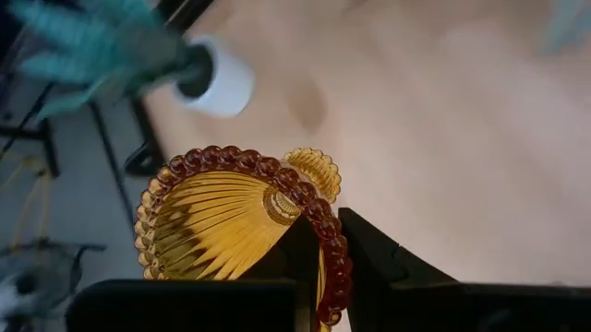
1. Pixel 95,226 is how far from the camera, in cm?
approximately 204.0 cm
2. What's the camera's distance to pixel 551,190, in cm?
approximately 27.4 cm
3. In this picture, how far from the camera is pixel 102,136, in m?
approximately 2.102 m
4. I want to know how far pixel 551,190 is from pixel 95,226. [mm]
approximately 2433 mm
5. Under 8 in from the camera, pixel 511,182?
no
